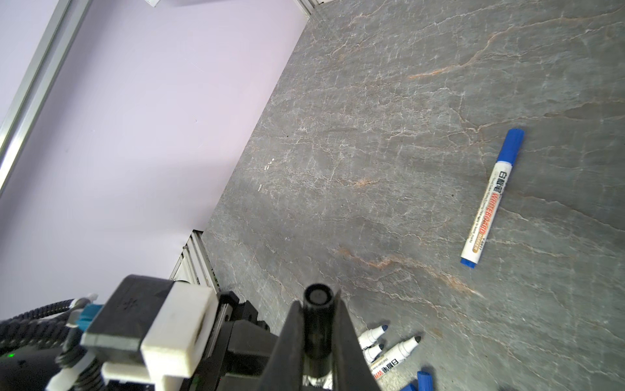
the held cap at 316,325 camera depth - 8.2 cm
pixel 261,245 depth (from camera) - 44.5 cm
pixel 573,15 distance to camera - 22.7 cm
